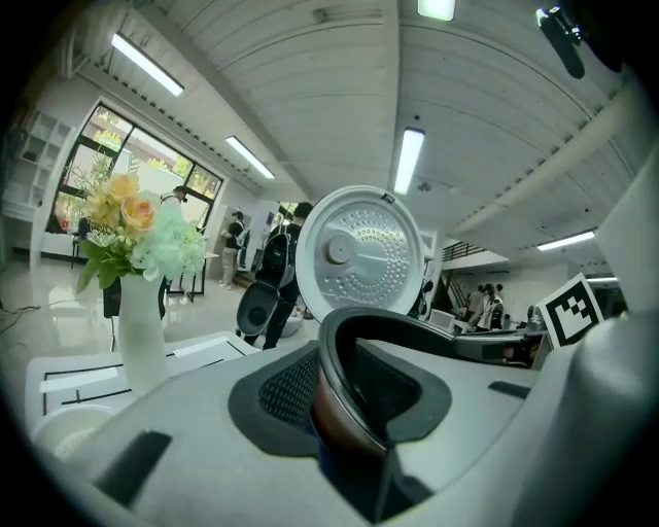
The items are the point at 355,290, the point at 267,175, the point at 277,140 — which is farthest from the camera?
the point at 267,175

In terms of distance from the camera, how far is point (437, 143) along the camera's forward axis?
139.5cm

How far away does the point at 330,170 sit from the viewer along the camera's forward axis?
2.686 m

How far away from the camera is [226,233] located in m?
3.173

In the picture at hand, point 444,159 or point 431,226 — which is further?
point 431,226

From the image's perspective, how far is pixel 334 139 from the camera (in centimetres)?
188.4

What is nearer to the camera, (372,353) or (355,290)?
(372,353)

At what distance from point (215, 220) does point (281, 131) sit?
259.4 cm

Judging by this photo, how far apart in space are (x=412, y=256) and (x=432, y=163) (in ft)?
7.569

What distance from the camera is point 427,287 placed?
2670 millimetres

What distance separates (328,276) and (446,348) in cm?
19.3

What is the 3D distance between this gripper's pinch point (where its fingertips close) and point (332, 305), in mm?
135

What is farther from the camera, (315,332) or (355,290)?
(315,332)

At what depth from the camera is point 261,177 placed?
3.427 metres

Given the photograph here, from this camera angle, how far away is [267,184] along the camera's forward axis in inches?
149.64

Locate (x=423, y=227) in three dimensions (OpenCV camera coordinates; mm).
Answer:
(2104, -846, 3378)

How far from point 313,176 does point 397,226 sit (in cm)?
334.7

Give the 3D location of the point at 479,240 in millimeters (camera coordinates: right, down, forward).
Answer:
(3457, -556, 2933)

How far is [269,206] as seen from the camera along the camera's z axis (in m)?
4.648

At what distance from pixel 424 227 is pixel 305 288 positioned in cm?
393.5

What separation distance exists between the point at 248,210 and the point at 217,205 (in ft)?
3.190

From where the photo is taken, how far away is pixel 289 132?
1883 mm

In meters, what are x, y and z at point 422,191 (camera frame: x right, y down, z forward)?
(1.581, -1.298, 2.464)

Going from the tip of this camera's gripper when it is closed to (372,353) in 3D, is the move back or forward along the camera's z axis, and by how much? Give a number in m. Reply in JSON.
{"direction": "back", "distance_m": 0.027}

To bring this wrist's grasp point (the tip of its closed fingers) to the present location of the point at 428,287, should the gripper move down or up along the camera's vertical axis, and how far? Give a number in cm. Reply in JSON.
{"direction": "down", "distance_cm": 40.5}

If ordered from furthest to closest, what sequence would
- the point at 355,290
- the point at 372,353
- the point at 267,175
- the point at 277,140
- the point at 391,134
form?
the point at 267,175
the point at 277,140
the point at 391,134
the point at 355,290
the point at 372,353

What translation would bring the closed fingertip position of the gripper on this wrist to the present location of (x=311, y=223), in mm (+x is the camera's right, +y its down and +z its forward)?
(-41, -109, 102)
